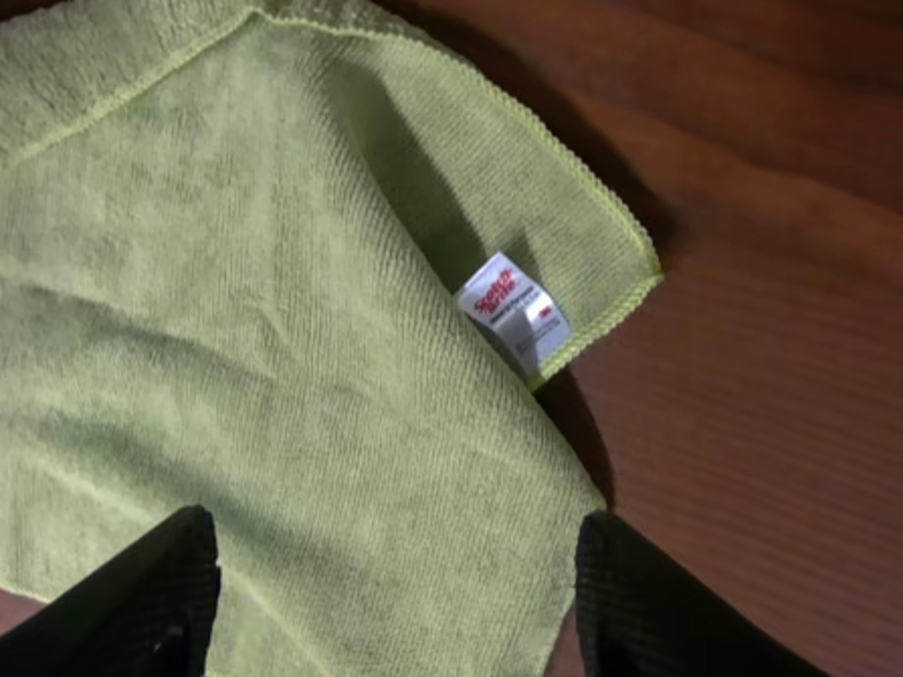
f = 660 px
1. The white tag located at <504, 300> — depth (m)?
0.210 m.
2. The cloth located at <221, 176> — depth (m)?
0.221 m.
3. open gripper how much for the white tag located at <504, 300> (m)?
0.022 m.
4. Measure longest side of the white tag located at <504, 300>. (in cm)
3.6 cm.
